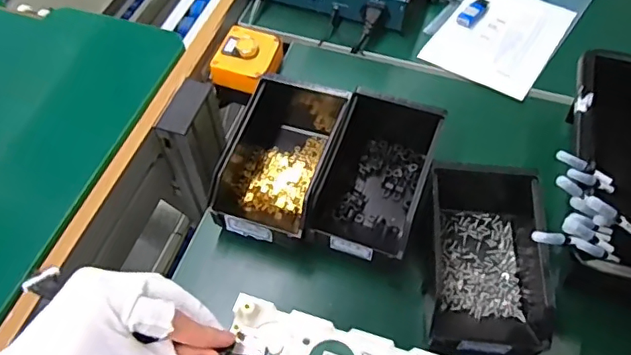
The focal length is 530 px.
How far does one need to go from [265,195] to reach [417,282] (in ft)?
0.62

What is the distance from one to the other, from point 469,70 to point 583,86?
16.3cm

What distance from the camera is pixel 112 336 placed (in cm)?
30.3

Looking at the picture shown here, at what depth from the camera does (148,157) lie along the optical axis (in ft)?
2.04

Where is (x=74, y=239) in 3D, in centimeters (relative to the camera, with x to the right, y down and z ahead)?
(-24.5, 6.3, 53.9)

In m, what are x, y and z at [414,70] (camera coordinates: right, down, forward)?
(0.134, -0.145, 0.727)

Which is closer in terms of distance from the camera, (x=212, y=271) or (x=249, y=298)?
(x=249, y=298)

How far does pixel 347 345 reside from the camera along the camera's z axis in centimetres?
36.4

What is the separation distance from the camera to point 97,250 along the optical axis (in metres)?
0.57

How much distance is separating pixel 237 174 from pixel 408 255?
20.7 cm

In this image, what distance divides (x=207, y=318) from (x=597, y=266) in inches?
13.65

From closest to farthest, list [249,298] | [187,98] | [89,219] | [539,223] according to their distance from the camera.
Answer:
[249,298] < [539,223] < [89,219] < [187,98]

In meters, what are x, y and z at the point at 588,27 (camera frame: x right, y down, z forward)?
(0.486, -0.266, 0.958)

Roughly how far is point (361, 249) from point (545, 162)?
0.25 m

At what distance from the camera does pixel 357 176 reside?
0.61m

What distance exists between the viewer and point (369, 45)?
2.425ft

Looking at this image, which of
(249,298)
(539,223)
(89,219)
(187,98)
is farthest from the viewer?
(187,98)

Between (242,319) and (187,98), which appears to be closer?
(242,319)

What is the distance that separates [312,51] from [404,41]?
12.9 centimetres

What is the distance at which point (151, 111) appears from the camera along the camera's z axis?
62.8cm

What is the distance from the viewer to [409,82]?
721 mm

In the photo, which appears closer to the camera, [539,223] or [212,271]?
[539,223]

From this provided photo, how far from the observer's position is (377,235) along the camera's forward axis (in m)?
0.57
